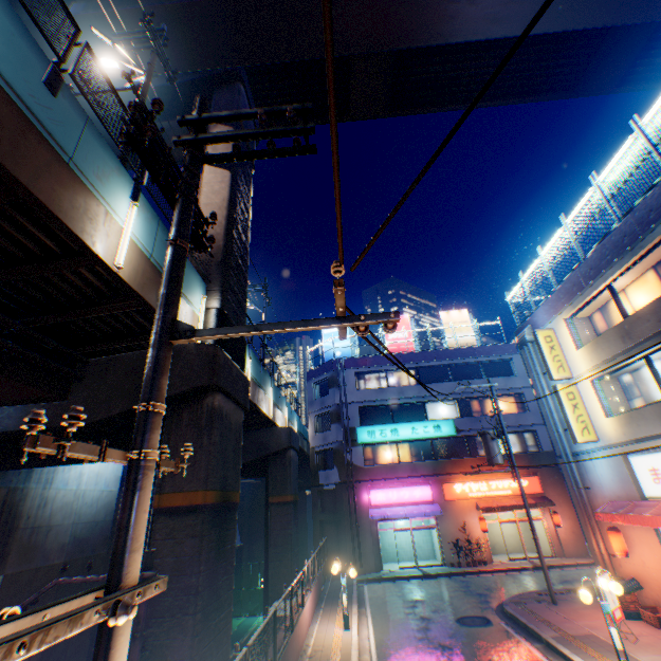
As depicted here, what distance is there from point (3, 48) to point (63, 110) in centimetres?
111

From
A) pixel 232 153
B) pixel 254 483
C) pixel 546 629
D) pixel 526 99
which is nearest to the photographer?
pixel 232 153

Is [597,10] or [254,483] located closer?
[597,10]

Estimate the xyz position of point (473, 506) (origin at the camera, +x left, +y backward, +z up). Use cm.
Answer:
(-1041, -2471, -1283)

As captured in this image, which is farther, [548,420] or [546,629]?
[548,420]

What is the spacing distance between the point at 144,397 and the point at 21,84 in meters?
6.02

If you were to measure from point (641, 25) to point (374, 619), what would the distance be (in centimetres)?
3212

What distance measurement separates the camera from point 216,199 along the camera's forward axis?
14193 millimetres

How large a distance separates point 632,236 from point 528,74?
46.6ft

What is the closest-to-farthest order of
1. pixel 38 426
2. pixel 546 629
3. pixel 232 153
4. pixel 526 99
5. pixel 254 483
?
pixel 38 426, pixel 232 153, pixel 546 629, pixel 526 99, pixel 254 483

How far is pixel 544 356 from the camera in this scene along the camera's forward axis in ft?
52.3

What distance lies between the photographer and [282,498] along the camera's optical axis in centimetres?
2132

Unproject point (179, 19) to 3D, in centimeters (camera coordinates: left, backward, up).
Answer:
(678, -1513, 1392)

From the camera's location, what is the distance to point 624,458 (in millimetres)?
13066

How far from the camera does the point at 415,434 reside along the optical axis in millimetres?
26818

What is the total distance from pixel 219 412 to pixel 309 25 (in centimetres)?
1762

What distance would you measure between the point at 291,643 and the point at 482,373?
2402cm

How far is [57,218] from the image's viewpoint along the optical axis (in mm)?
5903

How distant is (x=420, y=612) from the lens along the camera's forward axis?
49.9ft

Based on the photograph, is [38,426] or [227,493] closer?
[38,426]

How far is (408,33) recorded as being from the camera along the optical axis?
16.1 metres

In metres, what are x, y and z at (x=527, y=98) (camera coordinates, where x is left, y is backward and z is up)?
(-12.12, -20.75, 14.26)

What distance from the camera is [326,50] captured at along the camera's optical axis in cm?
140
